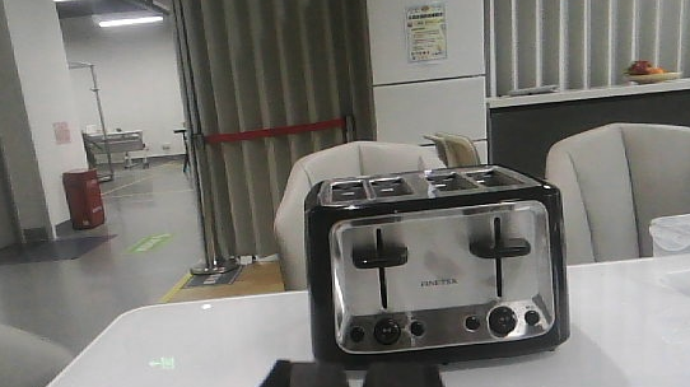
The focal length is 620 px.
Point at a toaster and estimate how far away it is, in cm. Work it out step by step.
Location: (437, 265)
Endpoints: (308, 274), (562, 257)
Size in the image = √((562 − 308)² + (274 − 257)²) = 255 px
True size ≈ 24.4 cm
Distance from the camera = focal length × true size / size in the image = 620 × 24.4 / 255 = 59.3 cm
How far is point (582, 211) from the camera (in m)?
1.319
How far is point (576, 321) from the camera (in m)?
0.701
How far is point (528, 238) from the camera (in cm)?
59.0
